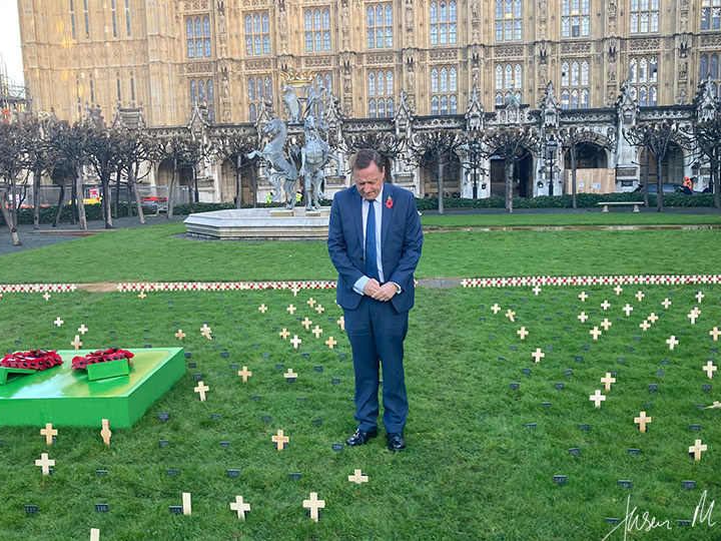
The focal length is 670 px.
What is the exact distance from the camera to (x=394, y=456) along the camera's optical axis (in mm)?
4672

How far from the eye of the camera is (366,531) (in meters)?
3.73

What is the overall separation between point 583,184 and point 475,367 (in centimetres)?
3661

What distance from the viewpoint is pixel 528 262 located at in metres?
14.4

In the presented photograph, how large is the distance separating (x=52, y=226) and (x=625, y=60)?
40590mm

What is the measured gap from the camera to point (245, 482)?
4.36m

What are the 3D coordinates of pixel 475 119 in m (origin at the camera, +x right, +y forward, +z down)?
(7.45, 43.66, -9.80)

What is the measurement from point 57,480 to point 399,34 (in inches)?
2027

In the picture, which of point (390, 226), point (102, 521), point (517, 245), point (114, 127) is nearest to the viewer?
point (102, 521)

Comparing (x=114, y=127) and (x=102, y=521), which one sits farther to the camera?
(x=114, y=127)

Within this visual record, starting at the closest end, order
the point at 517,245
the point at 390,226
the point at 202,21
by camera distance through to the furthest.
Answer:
the point at 390,226 < the point at 517,245 < the point at 202,21

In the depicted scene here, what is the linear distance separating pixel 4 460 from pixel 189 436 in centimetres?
125

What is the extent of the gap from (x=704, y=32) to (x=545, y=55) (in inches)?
457

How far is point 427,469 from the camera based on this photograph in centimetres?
447

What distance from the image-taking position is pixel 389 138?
41.0 m

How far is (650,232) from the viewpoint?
20.5 meters

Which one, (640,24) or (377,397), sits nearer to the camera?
(377,397)

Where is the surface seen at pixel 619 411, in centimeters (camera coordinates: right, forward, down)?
(207, 536, 113)

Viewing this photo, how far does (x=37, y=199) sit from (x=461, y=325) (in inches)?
1021

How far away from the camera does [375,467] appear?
4491mm

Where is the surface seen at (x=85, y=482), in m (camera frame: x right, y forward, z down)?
(-1.79, 4.42, 1.38)

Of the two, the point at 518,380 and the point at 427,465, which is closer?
the point at 427,465

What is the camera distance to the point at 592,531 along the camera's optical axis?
3.66 meters
